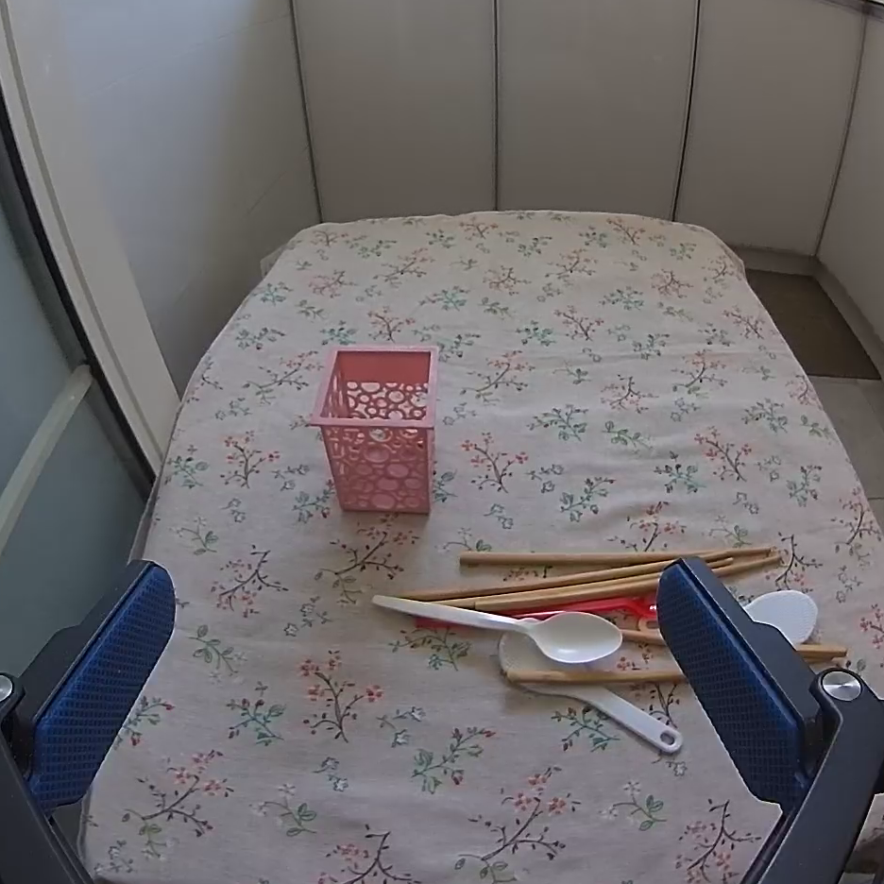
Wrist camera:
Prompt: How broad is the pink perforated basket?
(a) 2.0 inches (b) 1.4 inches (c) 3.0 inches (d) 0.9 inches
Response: c

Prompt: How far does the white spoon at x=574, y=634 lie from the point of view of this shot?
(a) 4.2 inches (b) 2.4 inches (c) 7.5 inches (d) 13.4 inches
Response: d

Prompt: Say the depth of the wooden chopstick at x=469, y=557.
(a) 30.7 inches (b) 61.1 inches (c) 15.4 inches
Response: c

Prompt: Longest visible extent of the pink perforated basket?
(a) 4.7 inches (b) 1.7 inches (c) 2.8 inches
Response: a

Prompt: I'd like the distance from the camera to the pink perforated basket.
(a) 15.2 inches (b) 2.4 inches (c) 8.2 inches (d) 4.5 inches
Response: a

